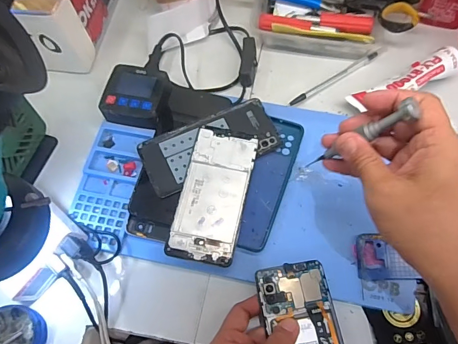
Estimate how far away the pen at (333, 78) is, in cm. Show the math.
Edges: (289, 106), (378, 52)
True size across the view ≈ 13.0 cm
Apparent size = √((378 − 289)² + (106 − 52)²) = 104 px
Focal length ≈ 380 px
Distance from the camera = focal length × true size ÷ apparent size = 380 × 13.0 ÷ 104 = 47.5 cm
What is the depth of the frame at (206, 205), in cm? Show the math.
Edges: (227, 136), (199, 261)
True size across the view ≈ 13.9 cm
Apparent size = √((227 − 199)² + (261 − 136)²) = 128 px
Distance from the camera = focal length × true size ÷ apparent size = 380 × 13.9 ÷ 128 = 41.3 cm
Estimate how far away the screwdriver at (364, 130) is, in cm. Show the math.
Edges: (307, 164), (419, 108)
True size across the view ≈ 10.5 cm
Apparent size = √((419 − 307)² + (164 − 108)²) = 125 px
Distance from the camera = focal length × true size ÷ apparent size = 380 × 10.5 ÷ 125 = 31.9 cm
